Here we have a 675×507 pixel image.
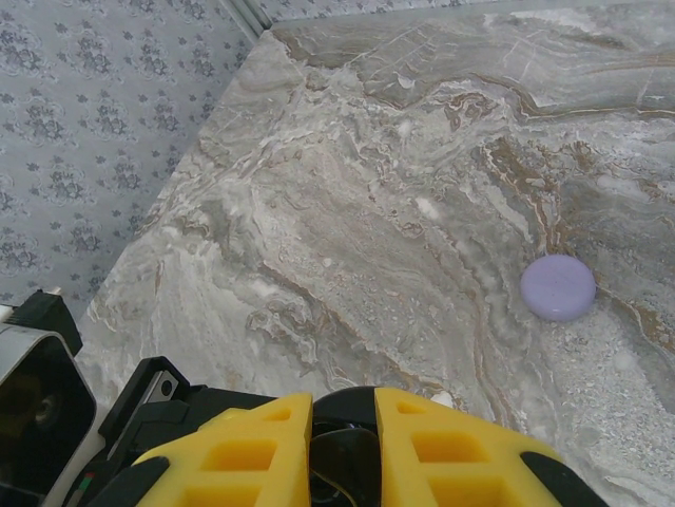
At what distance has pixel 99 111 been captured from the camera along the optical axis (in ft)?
1.965

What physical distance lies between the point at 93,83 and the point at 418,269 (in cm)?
53.6

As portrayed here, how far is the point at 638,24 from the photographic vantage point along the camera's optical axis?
373 mm

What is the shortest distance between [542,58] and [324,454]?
1.466ft

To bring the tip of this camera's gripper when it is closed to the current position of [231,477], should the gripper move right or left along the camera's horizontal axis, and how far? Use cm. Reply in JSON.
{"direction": "left", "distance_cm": 1.6}

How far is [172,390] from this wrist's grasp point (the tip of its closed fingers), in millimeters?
105

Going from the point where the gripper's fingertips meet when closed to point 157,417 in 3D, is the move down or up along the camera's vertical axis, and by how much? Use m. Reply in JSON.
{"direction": "down", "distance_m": 0.021}

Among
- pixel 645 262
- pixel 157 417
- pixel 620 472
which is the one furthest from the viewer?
pixel 645 262

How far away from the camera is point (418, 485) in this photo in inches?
2.19

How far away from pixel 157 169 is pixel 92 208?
12.0cm

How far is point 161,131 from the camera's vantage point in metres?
0.678

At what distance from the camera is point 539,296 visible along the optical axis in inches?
11.78

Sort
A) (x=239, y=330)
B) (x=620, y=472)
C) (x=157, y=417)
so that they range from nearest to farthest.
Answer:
1. (x=157, y=417)
2. (x=620, y=472)
3. (x=239, y=330)

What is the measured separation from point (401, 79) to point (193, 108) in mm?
394

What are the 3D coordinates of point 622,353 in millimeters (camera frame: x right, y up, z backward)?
(192, -67, -276)

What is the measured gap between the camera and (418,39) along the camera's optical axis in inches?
19.96

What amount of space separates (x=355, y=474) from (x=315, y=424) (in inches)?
1.06

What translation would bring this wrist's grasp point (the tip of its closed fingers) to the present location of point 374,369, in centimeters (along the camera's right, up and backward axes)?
(3.0, -6.4, -26.2)

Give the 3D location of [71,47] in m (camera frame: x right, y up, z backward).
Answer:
(-0.362, 0.279, -0.551)

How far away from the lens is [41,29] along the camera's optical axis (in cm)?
52.3

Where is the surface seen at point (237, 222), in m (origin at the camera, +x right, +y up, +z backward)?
(-0.128, 0.040, -0.523)

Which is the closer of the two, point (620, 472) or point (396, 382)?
point (620, 472)

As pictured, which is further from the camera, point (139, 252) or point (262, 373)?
point (139, 252)

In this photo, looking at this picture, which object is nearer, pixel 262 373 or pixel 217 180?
pixel 262 373

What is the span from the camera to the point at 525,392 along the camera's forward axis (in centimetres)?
29.4

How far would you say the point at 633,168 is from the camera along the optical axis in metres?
0.323

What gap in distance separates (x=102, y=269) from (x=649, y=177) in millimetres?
719
